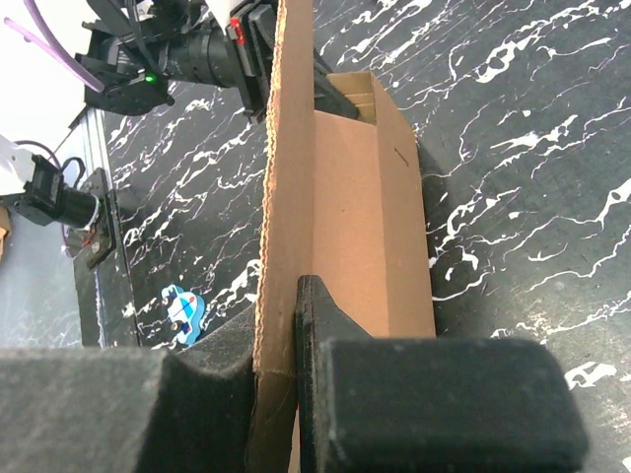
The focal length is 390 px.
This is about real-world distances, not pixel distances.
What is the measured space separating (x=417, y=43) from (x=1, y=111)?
82.9cm

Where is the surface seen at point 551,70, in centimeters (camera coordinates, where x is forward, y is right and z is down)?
(32.1, 19.7, -14.2)

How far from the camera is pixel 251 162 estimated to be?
0.491m

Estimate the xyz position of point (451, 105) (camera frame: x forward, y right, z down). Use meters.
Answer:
(0.362, 0.127, -0.126)

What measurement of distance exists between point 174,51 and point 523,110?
1.045ft

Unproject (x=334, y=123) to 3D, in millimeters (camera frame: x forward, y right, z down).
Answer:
(263, 13, -79)

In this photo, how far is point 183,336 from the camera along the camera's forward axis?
43.9 cm

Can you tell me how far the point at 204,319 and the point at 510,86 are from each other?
0.397 meters

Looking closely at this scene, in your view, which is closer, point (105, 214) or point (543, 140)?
point (543, 140)

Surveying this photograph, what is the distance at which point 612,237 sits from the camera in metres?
0.265

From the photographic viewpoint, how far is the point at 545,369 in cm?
4.0

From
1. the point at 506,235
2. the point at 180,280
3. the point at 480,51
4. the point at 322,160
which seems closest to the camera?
the point at 322,160

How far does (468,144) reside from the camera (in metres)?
0.342

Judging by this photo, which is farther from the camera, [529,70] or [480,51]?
[480,51]

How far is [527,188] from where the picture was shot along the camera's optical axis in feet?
0.999

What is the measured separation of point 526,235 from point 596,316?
0.237 ft

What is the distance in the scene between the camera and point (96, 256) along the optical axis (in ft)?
2.052

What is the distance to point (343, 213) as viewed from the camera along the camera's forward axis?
23.8cm

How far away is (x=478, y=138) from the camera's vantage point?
0.338 meters

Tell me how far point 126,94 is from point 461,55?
1.085ft

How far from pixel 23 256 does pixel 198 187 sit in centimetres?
53.3

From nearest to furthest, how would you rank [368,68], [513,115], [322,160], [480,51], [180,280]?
[322,160] → [513,115] → [480,51] → [368,68] → [180,280]

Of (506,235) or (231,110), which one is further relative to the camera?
(231,110)
